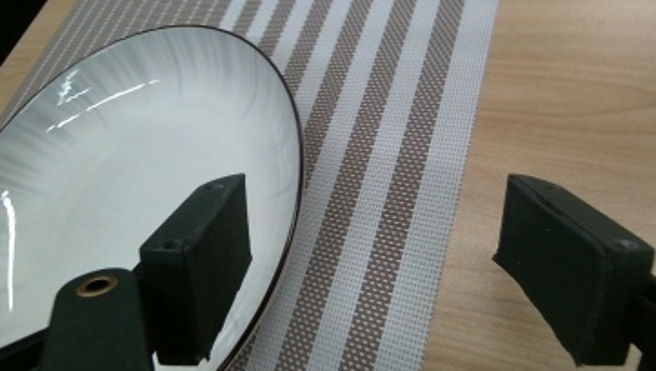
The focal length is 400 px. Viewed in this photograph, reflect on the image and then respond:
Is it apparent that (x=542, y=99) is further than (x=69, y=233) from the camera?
No

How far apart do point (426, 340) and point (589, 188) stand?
0.242 feet

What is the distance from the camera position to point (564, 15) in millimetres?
154

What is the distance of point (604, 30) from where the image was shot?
0.478 ft

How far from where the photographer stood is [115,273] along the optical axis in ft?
0.227

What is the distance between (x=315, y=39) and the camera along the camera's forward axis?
0.644 ft

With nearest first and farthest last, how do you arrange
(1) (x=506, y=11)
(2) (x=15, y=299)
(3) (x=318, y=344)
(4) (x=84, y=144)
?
(3) (x=318, y=344), (1) (x=506, y=11), (2) (x=15, y=299), (4) (x=84, y=144)

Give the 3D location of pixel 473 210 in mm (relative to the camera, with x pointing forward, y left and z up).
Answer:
(138, -51, -9)

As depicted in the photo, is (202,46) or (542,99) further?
(202,46)

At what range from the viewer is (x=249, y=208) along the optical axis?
0.169m

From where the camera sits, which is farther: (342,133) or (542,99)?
(342,133)

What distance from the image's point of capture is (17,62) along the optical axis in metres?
0.292

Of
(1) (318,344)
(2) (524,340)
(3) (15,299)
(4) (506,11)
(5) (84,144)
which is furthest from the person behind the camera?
(5) (84,144)

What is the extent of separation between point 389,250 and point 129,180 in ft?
0.446

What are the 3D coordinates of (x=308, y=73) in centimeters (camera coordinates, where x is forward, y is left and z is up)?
(18.9, 0.9, 5.4)

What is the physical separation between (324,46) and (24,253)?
17.7cm

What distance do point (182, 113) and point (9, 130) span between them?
0.086 m

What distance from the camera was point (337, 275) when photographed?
0.146m

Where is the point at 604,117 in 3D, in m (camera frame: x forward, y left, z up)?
(0.134, -0.097, 0.024)

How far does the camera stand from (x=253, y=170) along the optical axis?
174 mm

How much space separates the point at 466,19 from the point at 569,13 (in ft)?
0.133

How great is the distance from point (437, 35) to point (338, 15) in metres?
0.054

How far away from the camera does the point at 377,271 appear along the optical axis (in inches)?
5.54
